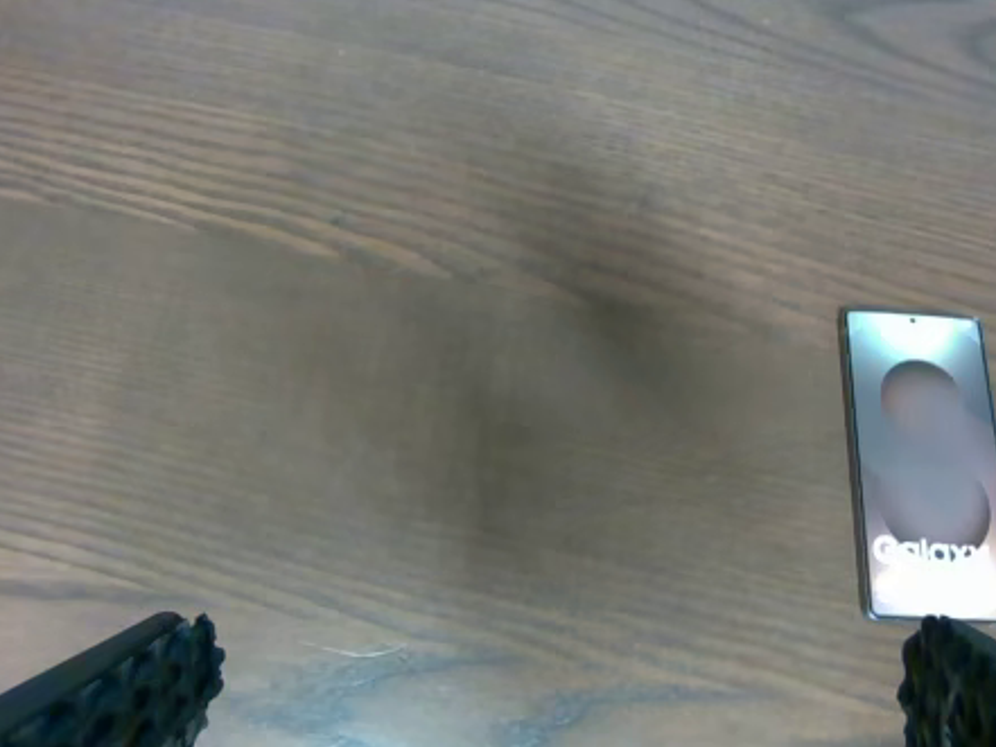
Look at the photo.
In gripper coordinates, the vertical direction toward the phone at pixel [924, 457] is down.
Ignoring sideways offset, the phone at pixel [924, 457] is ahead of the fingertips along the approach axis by 25.9 centimetres.
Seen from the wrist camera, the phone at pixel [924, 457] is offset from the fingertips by 18.9 centimetres right.
